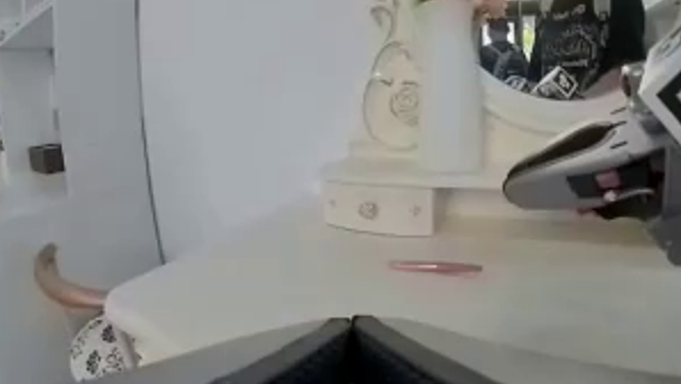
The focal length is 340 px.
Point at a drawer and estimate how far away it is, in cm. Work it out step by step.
Location: (350, 204)
Edge pixels: (324, 205), (433, 213)
Apparent span = sqrt((433 - 324)^2 + (213 - 205)^2) = 109 px
Real span ≈ 16.4 cm
Distance = focal length * real span / apparent span = 340 * 16.4 / 109 = 51.2 cm
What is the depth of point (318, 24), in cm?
63.6
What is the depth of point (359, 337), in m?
0.10
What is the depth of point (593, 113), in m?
0.45
